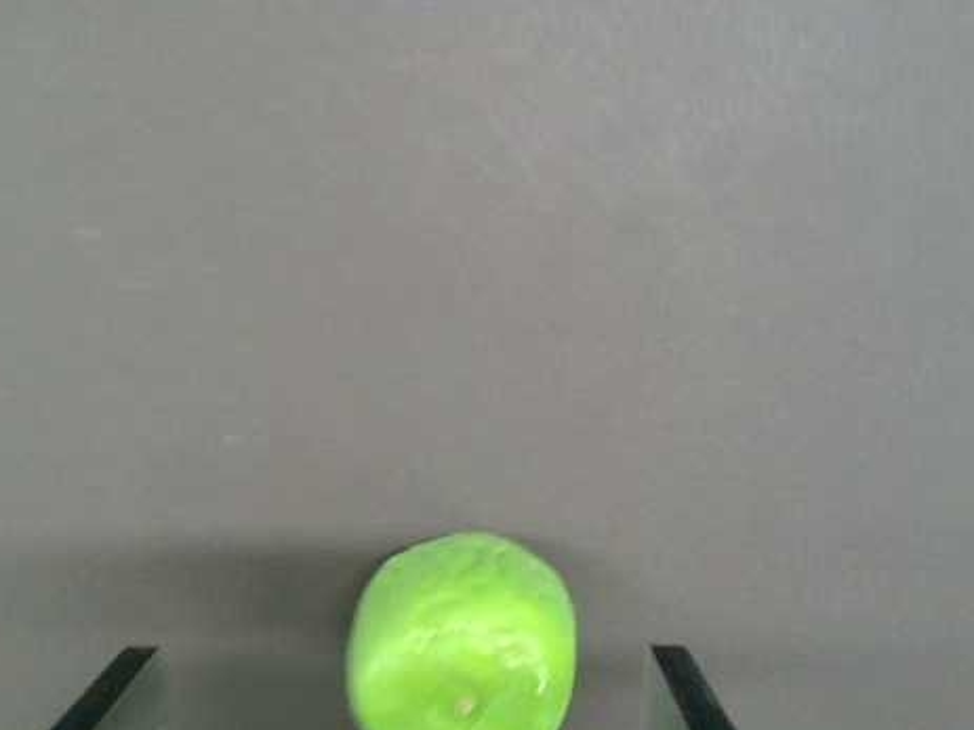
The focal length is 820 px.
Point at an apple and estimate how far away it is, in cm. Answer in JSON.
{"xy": [459, 663], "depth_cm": 22.2}
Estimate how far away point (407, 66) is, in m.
0.27
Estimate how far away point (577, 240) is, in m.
0.28
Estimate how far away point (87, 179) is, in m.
0.27
